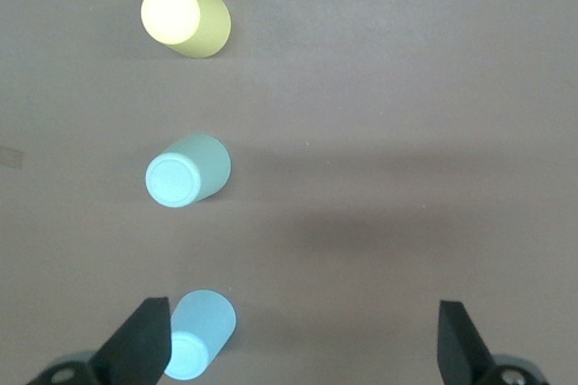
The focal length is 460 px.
### To bring the blue cup located at (193,167) within the gripper's grasp, should the gripper travel toward the camera image's left side?
Yes

### Would the yellow cup located at (184,17) sit on the right once the photo is rotated through 180 degrees?
Yes

